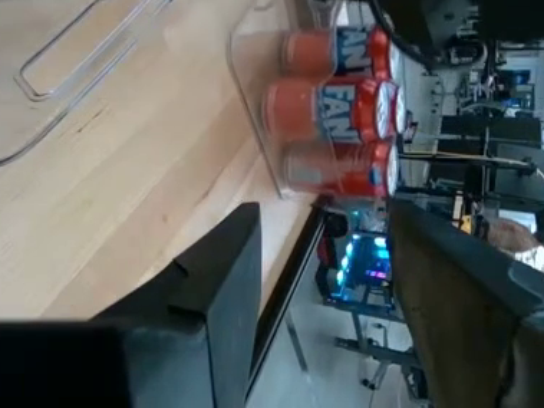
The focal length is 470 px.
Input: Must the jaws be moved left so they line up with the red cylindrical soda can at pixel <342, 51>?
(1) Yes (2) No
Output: (2) No
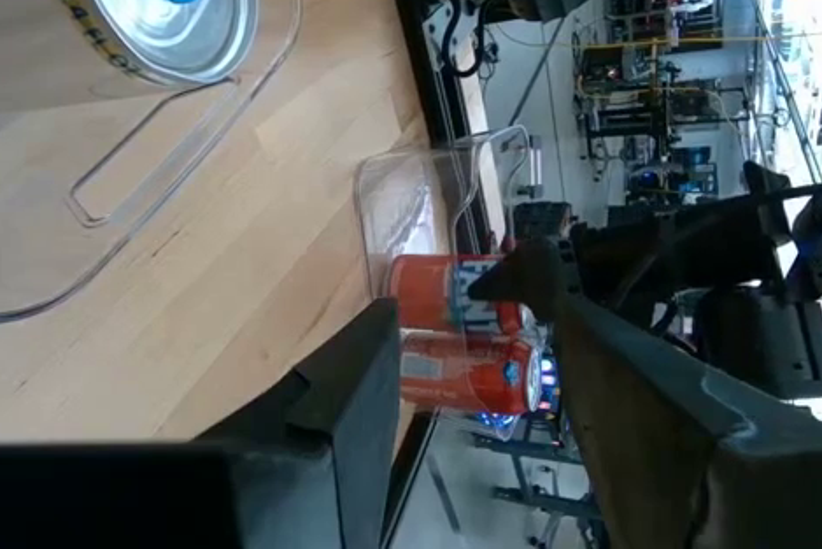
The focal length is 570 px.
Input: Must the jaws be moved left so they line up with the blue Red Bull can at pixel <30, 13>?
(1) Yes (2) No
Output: (1) Yes
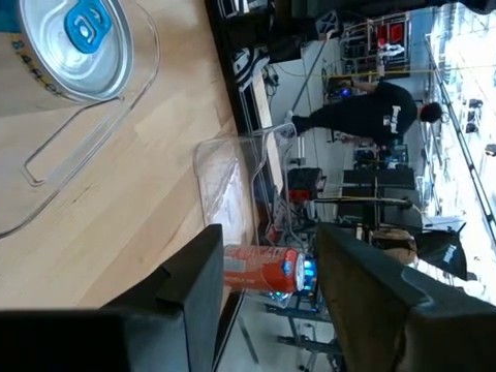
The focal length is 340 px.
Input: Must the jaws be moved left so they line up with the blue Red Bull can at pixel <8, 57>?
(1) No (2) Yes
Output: (2) Yes
